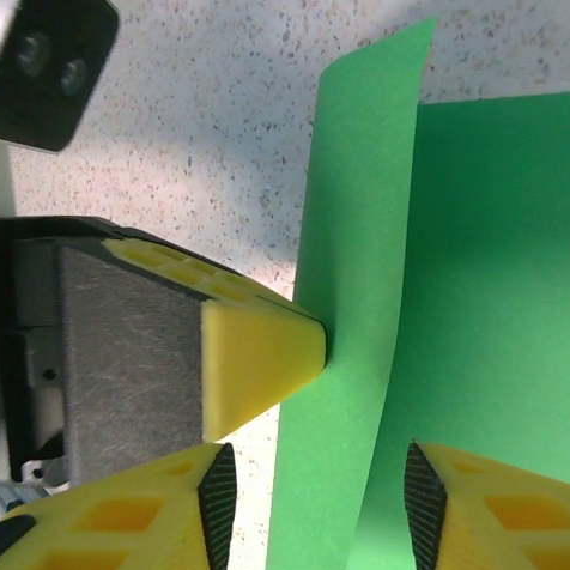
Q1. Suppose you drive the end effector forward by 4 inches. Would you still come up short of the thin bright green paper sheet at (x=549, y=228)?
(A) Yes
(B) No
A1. (B)

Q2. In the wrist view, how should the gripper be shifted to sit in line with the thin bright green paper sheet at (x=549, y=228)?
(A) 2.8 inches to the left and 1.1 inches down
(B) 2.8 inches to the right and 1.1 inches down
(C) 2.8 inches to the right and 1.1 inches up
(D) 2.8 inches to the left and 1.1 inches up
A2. (C)

